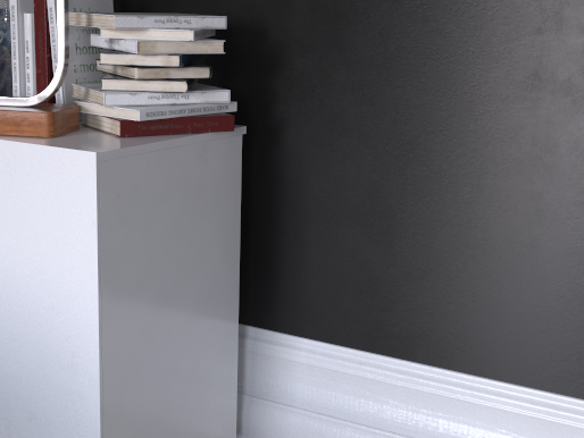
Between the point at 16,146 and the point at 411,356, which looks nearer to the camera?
the point at 16,146

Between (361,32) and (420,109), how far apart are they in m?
0.24

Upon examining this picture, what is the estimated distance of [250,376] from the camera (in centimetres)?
274

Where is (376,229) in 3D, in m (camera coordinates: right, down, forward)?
(0.21, 0.03, 2.49)

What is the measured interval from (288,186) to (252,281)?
0.29 m

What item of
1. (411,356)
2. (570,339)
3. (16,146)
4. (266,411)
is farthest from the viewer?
(266,411)

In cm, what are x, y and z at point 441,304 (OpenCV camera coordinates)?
(36, 21, 244)

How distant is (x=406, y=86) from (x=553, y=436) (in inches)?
34.8

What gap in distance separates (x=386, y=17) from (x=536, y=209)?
568mm

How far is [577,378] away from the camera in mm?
2300

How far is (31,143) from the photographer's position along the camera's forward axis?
2.13 m

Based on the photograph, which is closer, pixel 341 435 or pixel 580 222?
pixel 580 222

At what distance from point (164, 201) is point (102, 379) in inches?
16.5

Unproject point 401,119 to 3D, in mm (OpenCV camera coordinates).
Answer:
(261, -236, 2406)

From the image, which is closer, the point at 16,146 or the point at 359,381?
the point at 16,146

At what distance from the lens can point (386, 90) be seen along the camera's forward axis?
7.91 ft

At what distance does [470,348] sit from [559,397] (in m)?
0.23

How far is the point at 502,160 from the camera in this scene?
230 centimetres

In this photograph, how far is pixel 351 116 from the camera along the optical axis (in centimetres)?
247

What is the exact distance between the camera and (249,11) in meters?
2.56

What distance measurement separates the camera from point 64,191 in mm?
2102

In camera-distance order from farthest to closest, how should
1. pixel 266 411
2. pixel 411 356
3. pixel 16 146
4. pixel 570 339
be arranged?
pixel 266 411 > pixel 411 356 > pixel 570 339 > pixel 16 146

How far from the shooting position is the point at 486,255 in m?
2.36
